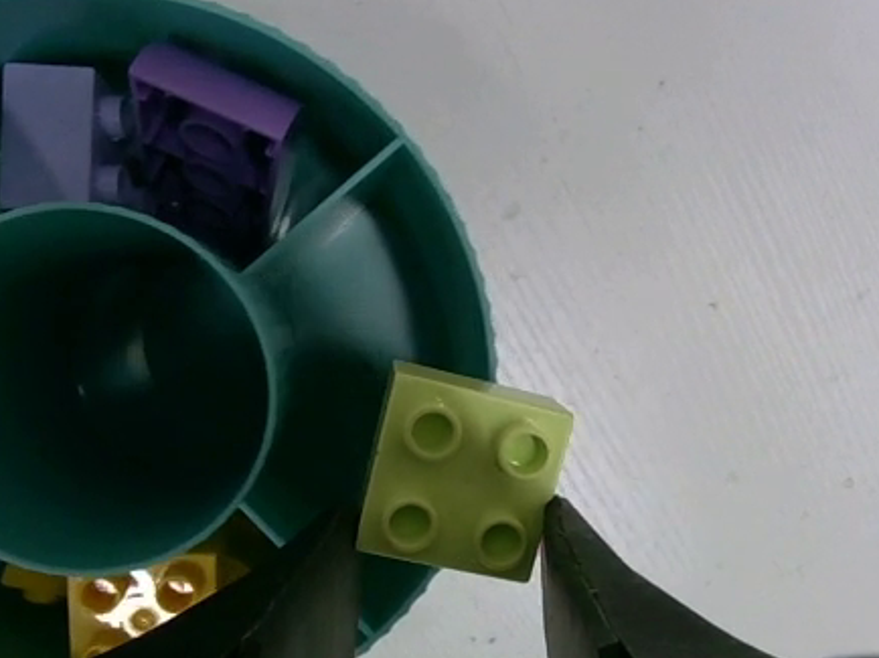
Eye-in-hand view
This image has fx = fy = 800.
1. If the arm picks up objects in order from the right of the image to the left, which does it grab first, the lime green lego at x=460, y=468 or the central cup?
the lime green lego
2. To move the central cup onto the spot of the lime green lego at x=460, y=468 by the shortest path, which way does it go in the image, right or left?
right
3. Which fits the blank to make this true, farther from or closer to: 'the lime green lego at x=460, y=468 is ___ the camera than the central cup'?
closer to
